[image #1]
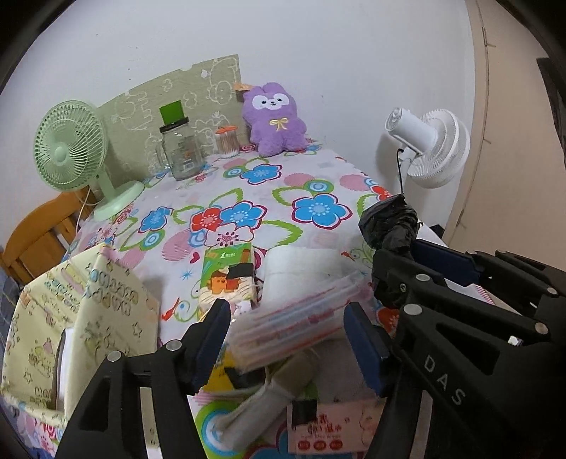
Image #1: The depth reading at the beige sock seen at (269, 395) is 5 inches.
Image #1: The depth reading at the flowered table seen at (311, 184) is 14 inches.
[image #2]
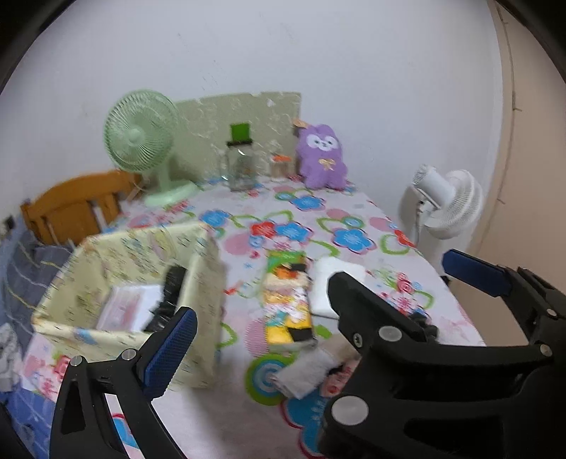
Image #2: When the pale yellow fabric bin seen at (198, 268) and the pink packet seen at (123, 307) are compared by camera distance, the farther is the pink packet.
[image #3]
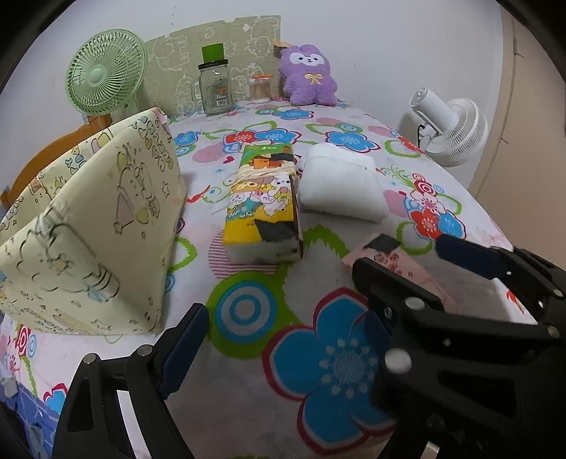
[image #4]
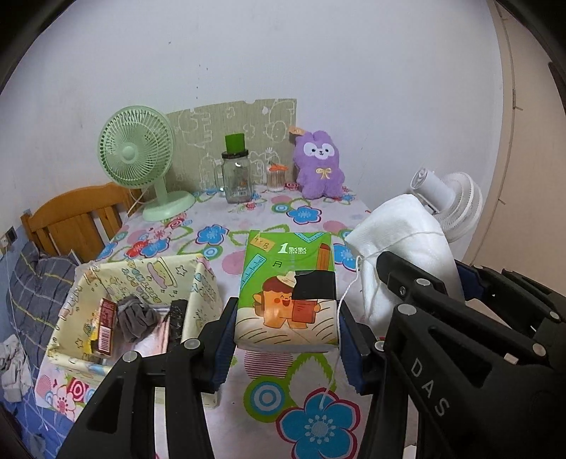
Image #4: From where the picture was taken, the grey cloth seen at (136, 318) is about 9 inches away.
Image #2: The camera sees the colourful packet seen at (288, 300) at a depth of 9 inches.
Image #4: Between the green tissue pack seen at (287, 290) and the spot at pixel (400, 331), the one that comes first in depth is the spot at pixel (400, 331).
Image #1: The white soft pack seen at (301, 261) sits 8 inches from the camera.
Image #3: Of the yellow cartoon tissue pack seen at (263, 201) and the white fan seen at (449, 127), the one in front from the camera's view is the yellow cartoon tissue pack.
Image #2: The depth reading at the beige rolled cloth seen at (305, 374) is 7 inches.
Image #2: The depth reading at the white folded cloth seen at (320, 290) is 10 inches.
